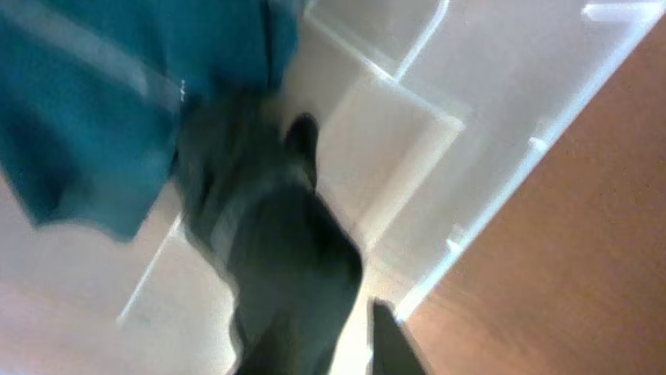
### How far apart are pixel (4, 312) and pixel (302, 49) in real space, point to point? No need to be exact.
~28 centimeters

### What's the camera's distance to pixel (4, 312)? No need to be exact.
~26 centimeters

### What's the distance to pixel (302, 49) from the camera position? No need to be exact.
~24 centimeters

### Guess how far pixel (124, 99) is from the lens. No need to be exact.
~17 centimeters

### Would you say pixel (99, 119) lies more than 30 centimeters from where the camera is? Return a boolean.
false

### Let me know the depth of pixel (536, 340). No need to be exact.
~40 centimeters

